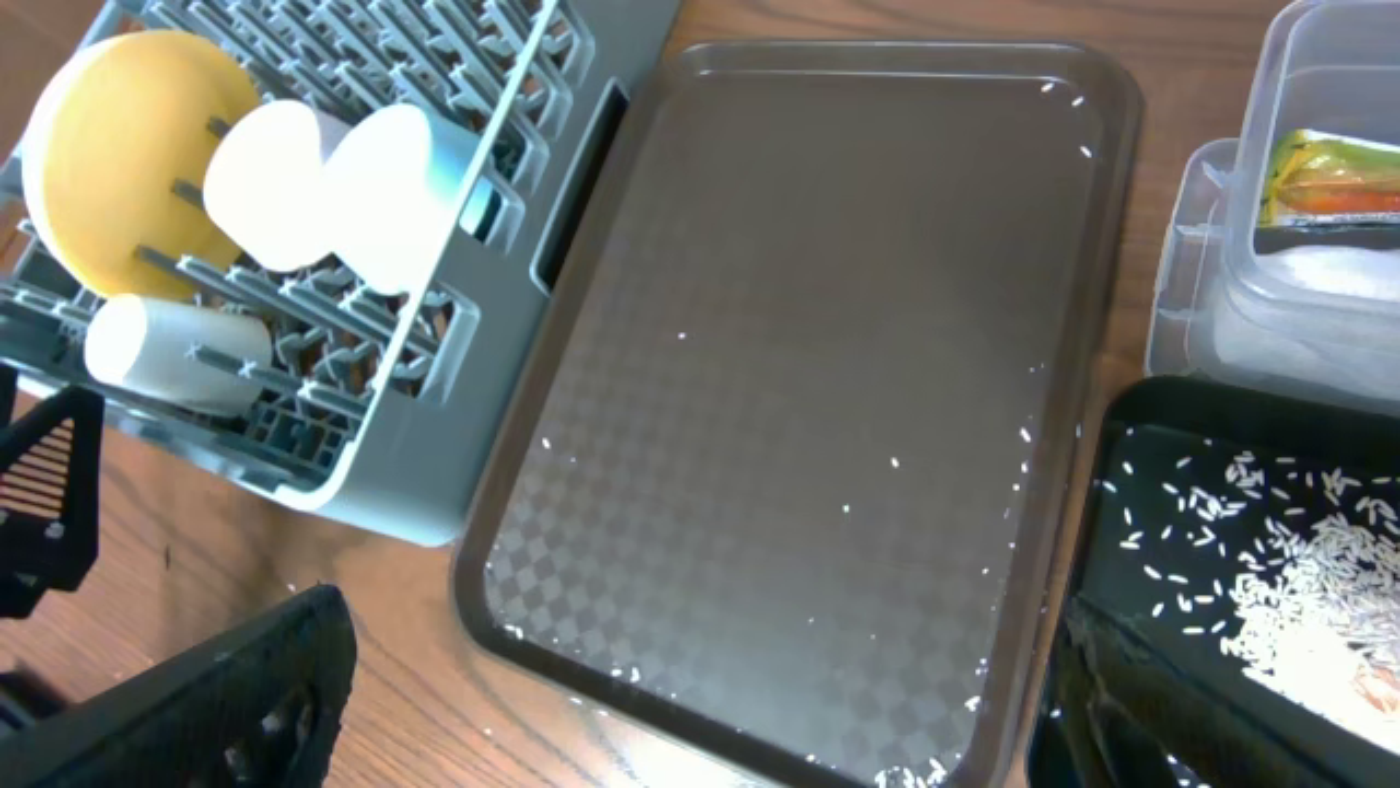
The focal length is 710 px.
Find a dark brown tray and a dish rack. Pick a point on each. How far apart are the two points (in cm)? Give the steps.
Dark brown tray: pixel (760, 543), depth ≈ 36.4 cm
Dish rack: pixel (362, 438), depth ≈ 35.1 cm
Gap in the image plane ≈ 20.6 cm
Depth gap = 36.4 - 35.1 = 1.3 cm
Straight-line distance = √(gap in the image plane² + depth gap²) = √(20.6² + 1.3²) = 20.6 cm
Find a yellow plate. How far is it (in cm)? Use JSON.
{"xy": [119, 141], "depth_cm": 44.0}
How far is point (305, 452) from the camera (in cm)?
47.3
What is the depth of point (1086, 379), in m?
0.335
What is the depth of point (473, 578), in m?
0.410
